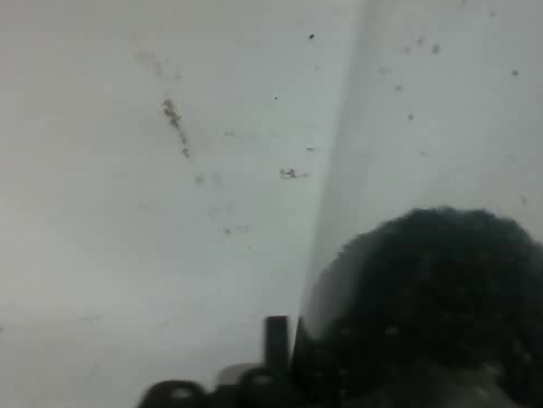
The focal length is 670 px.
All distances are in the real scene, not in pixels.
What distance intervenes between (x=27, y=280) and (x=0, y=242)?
0.020 metres

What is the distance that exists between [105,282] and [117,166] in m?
0.059

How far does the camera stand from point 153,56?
1.063 feet

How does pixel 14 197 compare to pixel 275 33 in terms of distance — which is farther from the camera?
pixel 275 33

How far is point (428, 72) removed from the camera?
1.106ft

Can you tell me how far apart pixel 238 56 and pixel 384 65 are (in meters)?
0.073

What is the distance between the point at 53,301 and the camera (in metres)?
0.218

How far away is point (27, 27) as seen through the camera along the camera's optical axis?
331 mm

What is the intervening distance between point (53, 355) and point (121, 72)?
0.500 ft

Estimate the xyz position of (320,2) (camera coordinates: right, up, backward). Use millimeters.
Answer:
(27, 112, -376)

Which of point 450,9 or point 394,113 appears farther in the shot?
point 450,9

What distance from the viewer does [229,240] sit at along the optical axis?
0.244 metres

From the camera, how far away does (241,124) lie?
294mm

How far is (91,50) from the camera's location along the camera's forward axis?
323 millimetres

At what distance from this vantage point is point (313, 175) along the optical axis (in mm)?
274

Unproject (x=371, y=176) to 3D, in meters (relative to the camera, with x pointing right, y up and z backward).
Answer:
(0.041, 0.011, -0.275)

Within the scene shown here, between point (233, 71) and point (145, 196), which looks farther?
point (233, 71)
